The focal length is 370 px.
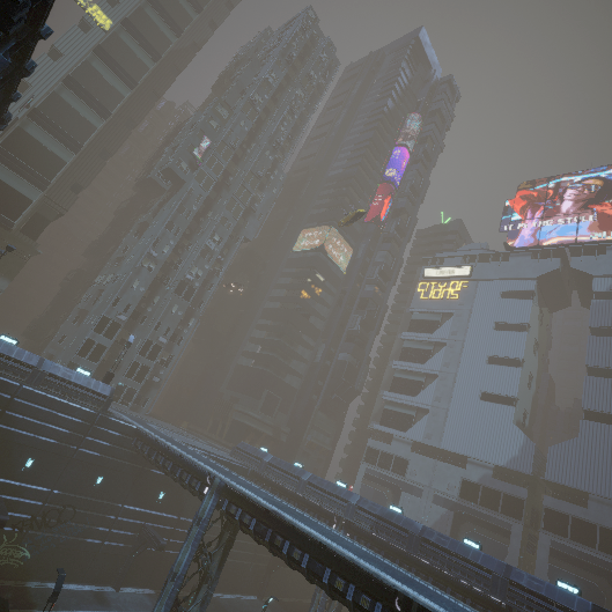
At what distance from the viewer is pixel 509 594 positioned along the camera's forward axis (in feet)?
78.2

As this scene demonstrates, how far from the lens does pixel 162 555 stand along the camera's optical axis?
115 feet

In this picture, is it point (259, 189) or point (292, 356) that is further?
point (292, 356)

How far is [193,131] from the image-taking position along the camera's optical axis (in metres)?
53.2

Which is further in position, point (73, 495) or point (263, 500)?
point (73, 495)

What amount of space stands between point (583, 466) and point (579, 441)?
2.95m

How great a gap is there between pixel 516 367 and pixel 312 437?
34603 mm

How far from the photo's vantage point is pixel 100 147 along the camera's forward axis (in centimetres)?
4778

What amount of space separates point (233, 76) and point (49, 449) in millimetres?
65323

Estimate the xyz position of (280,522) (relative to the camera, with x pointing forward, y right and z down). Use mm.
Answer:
(19470, -1302, 11098)

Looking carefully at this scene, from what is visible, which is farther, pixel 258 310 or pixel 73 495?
pixel 258 310

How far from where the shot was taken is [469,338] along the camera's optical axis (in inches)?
2447

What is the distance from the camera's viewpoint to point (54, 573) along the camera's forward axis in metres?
29.1

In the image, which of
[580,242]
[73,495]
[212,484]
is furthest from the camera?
[580,242]

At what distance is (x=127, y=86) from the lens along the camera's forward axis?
47322 mm

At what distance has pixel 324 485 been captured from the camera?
3578cm

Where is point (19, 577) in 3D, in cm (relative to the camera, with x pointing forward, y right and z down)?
(2755, -2067, 1954)

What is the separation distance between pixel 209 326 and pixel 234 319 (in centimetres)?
498

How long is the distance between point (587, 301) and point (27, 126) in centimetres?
8372

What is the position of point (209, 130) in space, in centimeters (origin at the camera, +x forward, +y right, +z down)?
(5458, -1434, -2638)

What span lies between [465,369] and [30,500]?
5607 centimetres

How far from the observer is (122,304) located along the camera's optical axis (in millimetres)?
45141

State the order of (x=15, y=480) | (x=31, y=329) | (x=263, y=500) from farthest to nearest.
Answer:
(x=31, y=329)
(x=15, y=480)
(x=263, y=500)
